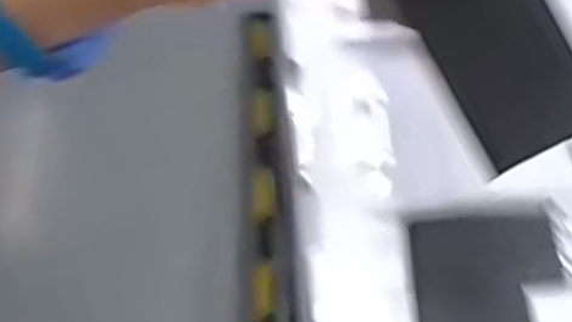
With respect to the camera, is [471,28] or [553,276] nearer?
[553,276]

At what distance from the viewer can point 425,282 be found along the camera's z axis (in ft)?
1.105

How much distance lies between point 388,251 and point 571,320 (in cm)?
7.8

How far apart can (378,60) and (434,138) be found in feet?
0.154

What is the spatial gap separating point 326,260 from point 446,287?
5.0 cm

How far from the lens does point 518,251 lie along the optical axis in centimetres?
34.0

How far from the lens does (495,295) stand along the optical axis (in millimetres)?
329

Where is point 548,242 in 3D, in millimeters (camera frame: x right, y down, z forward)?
(110, 34, 342)

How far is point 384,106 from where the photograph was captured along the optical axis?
0.405 m

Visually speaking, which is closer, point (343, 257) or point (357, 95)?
point (343, 257)

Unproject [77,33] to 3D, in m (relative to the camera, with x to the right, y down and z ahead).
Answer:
(-0.078, -0.048, 0.326)

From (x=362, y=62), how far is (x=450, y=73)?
46mm

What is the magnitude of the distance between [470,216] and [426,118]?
7.5 cm

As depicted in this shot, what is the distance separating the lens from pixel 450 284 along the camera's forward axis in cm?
33.4

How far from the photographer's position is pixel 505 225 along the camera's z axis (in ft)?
1.141

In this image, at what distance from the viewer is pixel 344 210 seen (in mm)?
356

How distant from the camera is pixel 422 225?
1.154 feet

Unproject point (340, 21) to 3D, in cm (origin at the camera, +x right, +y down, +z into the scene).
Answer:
(2.7, -6.7, 40.7)

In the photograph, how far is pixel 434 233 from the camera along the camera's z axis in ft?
1.146

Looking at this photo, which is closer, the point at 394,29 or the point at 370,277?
the point at 370,277

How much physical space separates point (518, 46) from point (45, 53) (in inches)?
8.56
